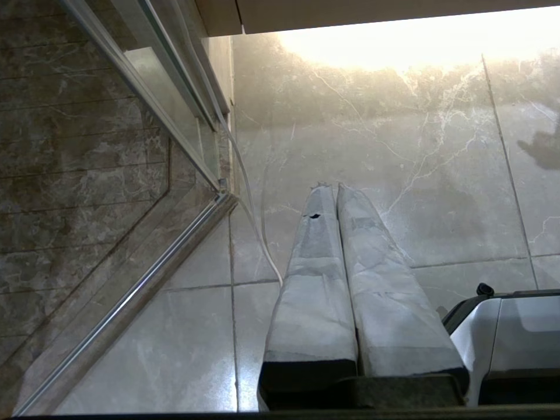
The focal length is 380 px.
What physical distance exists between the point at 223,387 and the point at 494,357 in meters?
0.46

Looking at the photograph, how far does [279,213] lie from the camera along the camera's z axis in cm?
77.1

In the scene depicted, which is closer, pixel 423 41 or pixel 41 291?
pixel 41 291

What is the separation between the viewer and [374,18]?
591 millimetres

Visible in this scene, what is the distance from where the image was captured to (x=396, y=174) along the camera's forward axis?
773 millimetres

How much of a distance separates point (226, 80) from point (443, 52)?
0.49m

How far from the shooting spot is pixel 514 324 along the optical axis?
1.497 feet

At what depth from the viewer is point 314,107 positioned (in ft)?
2.72

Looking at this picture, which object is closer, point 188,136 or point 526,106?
point 188,136

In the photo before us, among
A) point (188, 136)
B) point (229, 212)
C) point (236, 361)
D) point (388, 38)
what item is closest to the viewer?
point (188, 136)

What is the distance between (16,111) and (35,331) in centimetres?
48.1

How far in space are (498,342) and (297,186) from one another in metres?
0.46

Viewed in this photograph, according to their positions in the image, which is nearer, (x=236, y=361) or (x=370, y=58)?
(x=236, y=361)

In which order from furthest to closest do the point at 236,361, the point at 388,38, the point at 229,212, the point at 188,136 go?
the point at 388,38
the point at 229,212
the point at 236,361
the point at 188,136

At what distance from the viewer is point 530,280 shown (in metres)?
0.69

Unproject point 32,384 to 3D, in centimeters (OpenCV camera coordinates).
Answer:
(-44.4, 31.4, 68.8)

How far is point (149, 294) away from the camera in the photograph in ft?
2.37

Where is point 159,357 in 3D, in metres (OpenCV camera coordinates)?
(-0.226, 0.276, 0.705)

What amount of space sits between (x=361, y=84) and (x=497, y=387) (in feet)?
2.08

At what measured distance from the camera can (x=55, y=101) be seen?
2.808 feet

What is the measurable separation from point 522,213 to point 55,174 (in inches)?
37.70

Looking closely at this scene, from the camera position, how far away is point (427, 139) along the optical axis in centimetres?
78.7

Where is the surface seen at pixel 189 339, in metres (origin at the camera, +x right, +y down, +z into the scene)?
(-0.173, 0.244, 0.711)
